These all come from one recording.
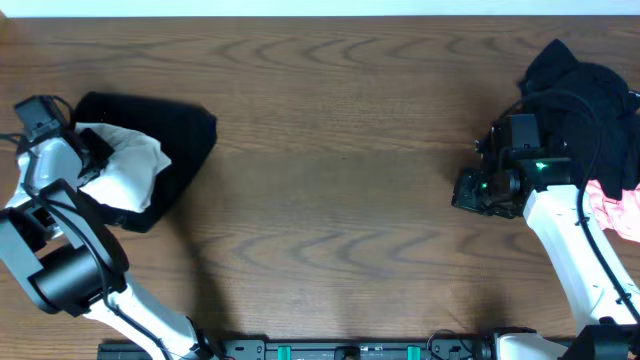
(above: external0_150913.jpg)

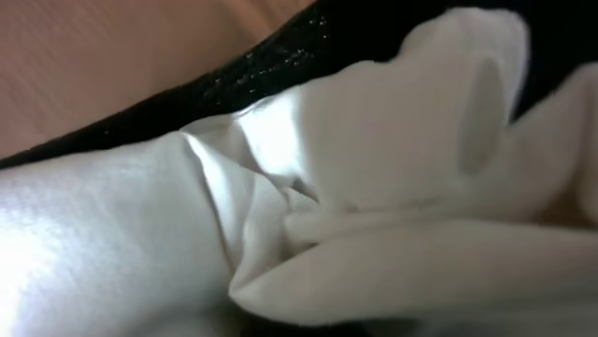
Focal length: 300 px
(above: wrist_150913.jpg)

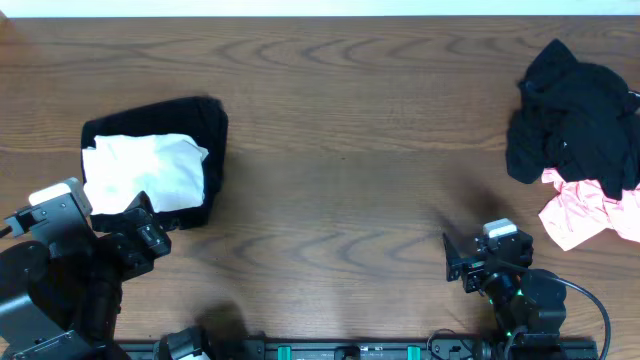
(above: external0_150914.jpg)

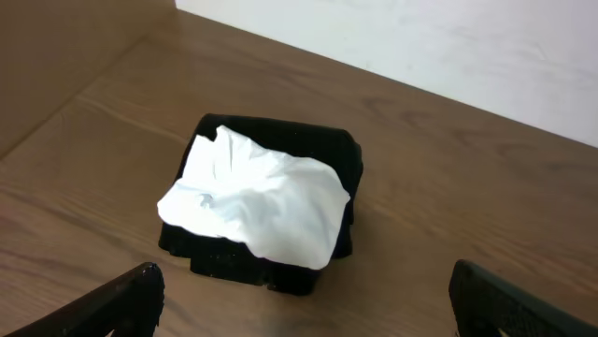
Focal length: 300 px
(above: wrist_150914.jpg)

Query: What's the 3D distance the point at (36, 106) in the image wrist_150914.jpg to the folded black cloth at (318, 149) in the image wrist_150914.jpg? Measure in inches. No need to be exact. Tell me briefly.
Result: Roughly 19 inches.
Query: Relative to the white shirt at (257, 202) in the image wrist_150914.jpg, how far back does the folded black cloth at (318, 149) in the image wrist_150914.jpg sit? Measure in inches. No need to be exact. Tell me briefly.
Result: Approximately 4 inches.
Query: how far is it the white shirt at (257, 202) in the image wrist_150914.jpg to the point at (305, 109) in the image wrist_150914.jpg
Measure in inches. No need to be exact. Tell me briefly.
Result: Close to 11 inches.
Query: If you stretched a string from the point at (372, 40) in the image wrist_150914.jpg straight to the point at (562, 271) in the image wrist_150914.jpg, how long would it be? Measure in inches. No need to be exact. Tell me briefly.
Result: About 21 inches.
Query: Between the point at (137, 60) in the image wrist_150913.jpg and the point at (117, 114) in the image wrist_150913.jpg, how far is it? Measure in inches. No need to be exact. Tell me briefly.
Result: Roughly 1 inch.
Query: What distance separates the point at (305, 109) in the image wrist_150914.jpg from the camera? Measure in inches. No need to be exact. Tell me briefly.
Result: Roughly 24 inches from the viewpoint.
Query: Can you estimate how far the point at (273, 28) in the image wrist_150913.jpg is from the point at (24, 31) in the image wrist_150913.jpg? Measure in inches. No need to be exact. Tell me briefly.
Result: About 4 inches.
